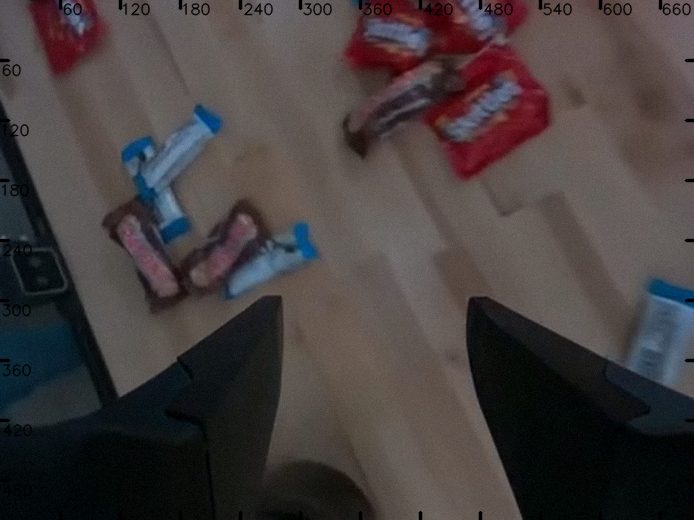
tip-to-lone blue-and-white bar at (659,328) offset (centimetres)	right: 19.2 / down: 10.8 / forward: 18.1
